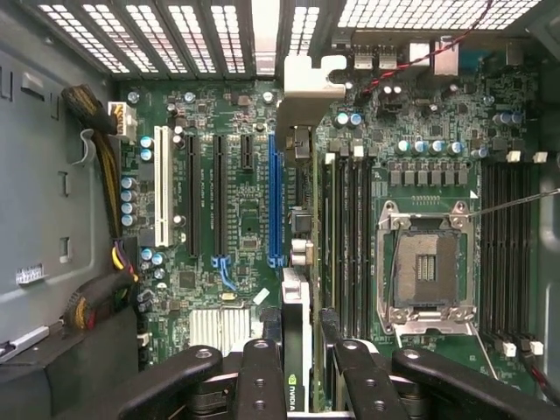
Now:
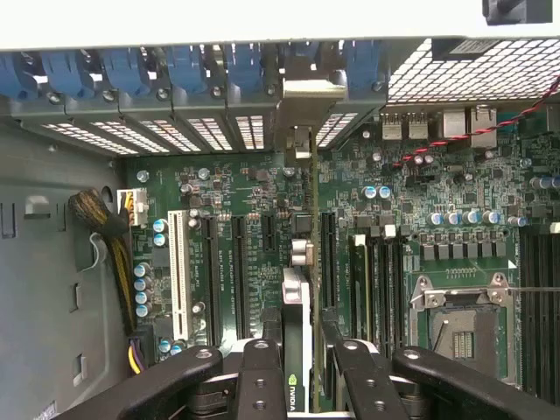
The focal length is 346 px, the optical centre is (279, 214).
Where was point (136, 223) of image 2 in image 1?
[124, 134]
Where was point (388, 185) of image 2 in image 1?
[360, 114]
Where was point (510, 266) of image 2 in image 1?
[472, 196]
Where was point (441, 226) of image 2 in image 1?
[408, 154]
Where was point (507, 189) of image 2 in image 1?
[471, 124]
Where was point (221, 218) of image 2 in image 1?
[204, 139]
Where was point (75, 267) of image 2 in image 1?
[65, 159]
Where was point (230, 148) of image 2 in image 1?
[214, 70]
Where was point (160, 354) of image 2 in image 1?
[142, 262]
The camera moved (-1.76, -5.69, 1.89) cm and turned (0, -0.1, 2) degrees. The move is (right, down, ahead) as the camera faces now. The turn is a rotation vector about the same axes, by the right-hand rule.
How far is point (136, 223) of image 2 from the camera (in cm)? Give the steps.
In image 1: (124, 134)
Lens distortion: small
Corrected for the turn = (124, 134) rotated by (0, 0.1, -2) degrees = (122, 140)
Shift in y = 140 - 223 = -83 px
Pixels from centre = 140 - 214 = -74 px
Depth = (focal length * move down - pixels from centre * move ahead) / shift = (346 * (-5.69) - (-74) * 1.89) / (-83) = (-1968.74 - (-139.86)) / (-83) = -1828.88 / (-83) = 22.0 cm
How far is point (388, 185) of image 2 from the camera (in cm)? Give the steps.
In image 1: (360, 114)
Lens distortion: small
Corrected for the turn = (360, 114) rotated by (0, 0.1, -2) degrees = (357, 111)
Shift in y = 111 - 185 = -74 px
Pixels from centre = 111 - 214 = -103 px
Depth = (focal length * move down - pixels from centre * move ahead) / shift = (346 * (-5.69) - (-103) * 1.89) / (-74) = (-1968.74 - (-194.67)) / (-74) = -1774.07 / (-74) = 24.0 cm
